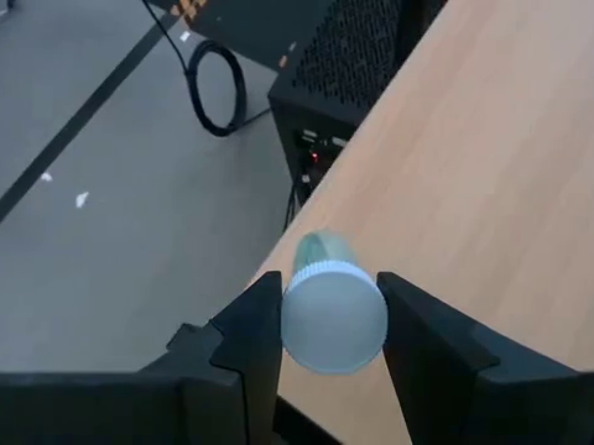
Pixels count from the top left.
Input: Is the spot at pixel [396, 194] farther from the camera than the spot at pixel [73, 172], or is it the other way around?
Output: spot at pixel [73, 172]
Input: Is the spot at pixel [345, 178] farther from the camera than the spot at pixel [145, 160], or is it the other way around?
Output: spot at pixel [145, 160]
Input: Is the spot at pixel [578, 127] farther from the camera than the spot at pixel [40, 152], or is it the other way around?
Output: spot at pixel [40, 152]
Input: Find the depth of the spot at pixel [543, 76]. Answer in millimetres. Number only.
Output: 190
